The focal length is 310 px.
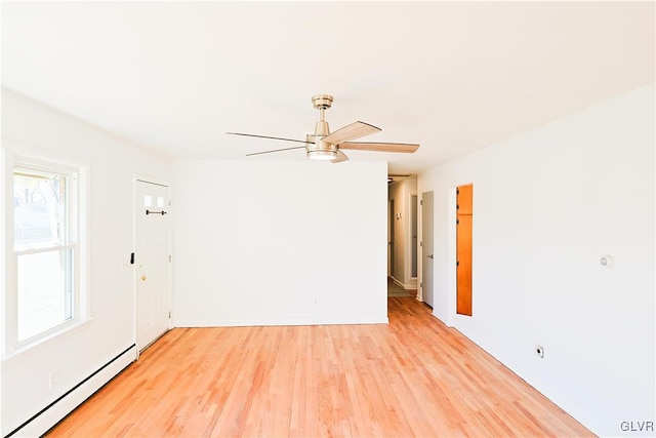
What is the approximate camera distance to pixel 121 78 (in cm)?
188

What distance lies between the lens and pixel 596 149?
7.69 feet

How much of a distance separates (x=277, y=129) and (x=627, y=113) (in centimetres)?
264

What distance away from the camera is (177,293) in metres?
4.65

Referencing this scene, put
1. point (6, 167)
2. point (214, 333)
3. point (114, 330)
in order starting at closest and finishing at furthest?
point (6, 167), point (114, 330), point (214, 333)

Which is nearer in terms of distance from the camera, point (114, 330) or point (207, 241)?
point (114, 330)

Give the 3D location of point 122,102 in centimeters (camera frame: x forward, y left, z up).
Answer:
(229, 152, 86)

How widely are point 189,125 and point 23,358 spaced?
2147mm

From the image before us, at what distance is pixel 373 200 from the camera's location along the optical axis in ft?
15.6

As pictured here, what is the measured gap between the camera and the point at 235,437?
7.48ft

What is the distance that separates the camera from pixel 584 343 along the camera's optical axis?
242cm

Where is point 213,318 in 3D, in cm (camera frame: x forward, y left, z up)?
(468, 173, -150)

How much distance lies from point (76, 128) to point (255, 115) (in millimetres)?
1615

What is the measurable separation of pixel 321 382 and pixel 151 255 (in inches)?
106

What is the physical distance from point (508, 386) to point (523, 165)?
7.05 feet

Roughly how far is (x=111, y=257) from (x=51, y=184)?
945 millimetres

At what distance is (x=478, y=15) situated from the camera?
4.20 ft

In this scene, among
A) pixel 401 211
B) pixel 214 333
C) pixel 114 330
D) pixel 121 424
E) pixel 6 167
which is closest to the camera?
pixel 6 167

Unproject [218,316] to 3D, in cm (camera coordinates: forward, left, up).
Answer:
(468, 165, -147)

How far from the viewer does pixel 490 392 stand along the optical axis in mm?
2852

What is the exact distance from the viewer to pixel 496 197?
3.56 m

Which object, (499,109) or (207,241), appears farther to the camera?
(207,241)

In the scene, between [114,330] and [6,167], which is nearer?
[6,167]
